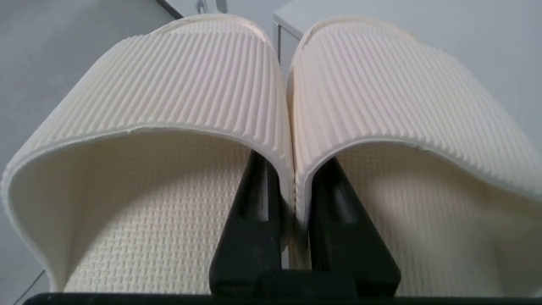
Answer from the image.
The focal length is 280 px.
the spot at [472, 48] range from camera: 33.8 centimetres
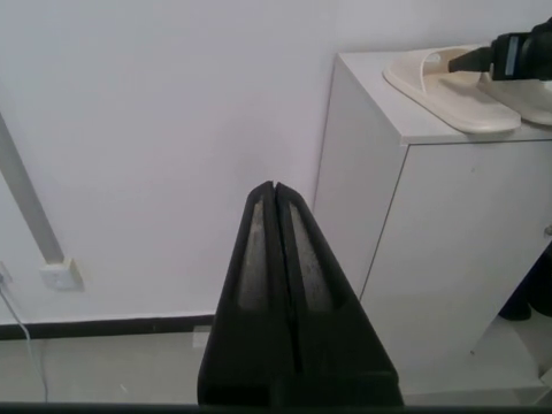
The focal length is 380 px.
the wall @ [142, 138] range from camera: 63.6 centimetres
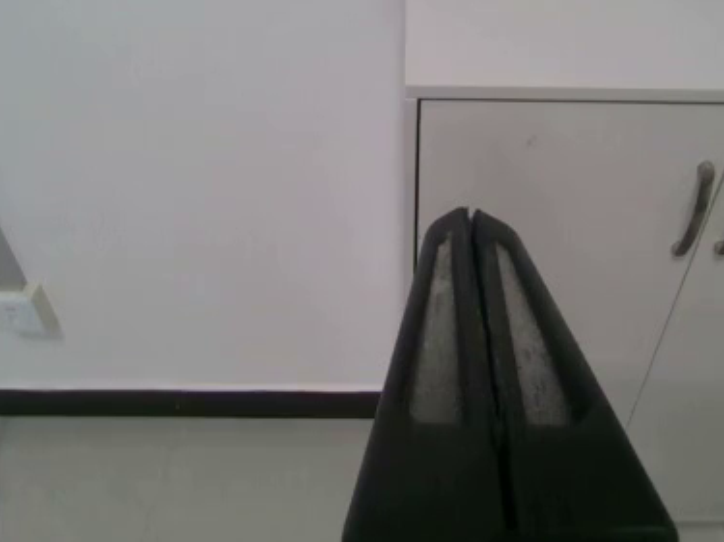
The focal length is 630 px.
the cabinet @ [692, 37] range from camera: 49.2 centimetres
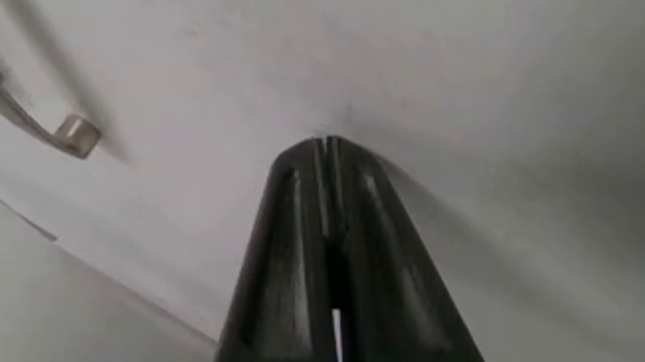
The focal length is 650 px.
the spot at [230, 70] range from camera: 19.4 centimetres
